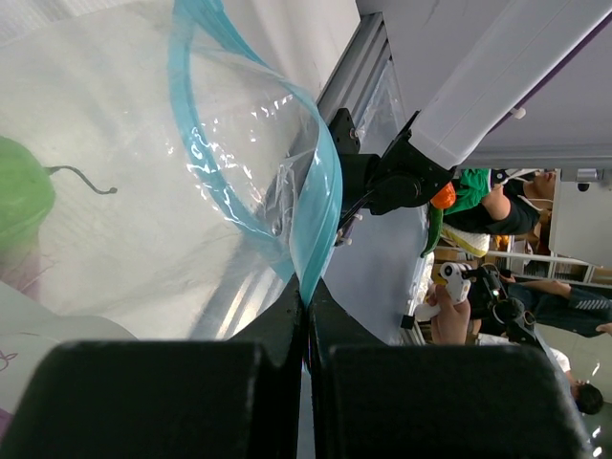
The camera sees the surface at (61,161) at a depth of 20.7 centimetres.
The distance between the lens and the surface at (36,316) is 20.8 centimetres.
Between the surface at (563,254) and the surface at (366,69), the more distant from the lens is the surface at (563,254).
